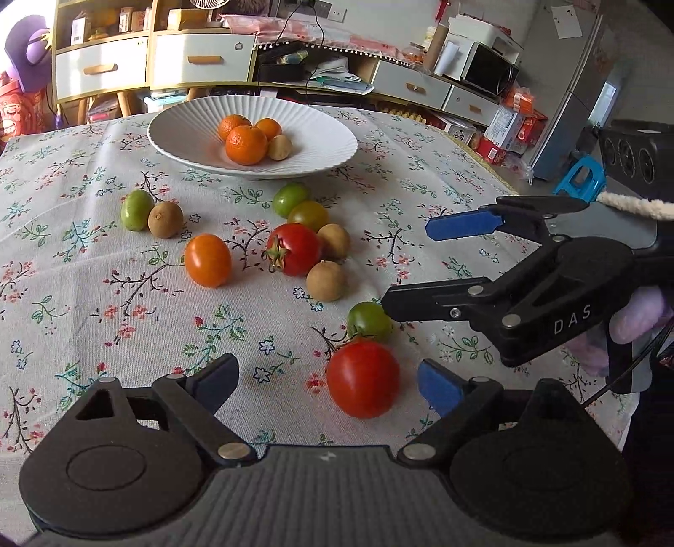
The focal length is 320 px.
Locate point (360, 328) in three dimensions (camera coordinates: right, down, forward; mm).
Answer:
(19, 23, 178)

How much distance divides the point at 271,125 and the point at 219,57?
89.7 centimetres

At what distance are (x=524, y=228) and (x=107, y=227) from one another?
29.6 centimetres

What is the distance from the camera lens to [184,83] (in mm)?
860

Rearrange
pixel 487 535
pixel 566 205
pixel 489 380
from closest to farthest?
pixel 487 535 → pixel 489 380 → pixel 566 205

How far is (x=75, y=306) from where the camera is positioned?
0.15m

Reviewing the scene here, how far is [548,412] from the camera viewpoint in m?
0.07

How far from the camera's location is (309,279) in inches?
7.66

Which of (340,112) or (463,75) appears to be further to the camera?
(463,75)

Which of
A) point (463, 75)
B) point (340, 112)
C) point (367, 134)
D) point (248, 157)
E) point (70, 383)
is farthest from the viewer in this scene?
point (463, 75)

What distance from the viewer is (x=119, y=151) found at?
25.6cm

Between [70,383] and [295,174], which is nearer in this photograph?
[70,383]

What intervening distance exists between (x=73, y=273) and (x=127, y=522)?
0.20 metres

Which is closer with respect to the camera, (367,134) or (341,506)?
(341,506)

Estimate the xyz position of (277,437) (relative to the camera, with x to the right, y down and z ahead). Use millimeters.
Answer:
(-24, 72, 138)

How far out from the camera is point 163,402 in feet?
0.26

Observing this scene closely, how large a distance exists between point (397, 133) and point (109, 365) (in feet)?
1.66

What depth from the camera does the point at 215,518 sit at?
0.123ft

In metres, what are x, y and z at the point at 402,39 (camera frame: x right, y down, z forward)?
(0.388, -1.288, 1.209)

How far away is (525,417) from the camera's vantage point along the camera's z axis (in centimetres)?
6.4

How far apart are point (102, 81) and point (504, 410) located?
4.187ft

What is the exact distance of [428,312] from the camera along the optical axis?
143mm

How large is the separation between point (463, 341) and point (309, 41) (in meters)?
1.21
